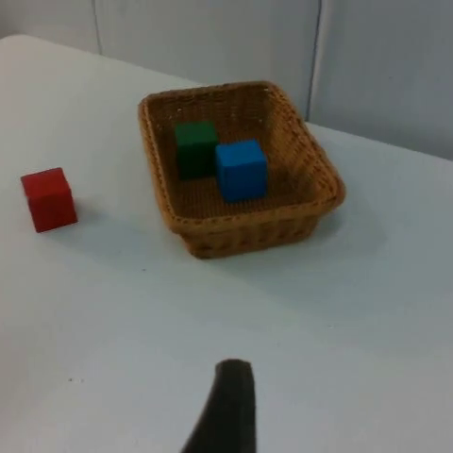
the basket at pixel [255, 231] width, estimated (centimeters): 19.7
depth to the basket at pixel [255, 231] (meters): 0.596
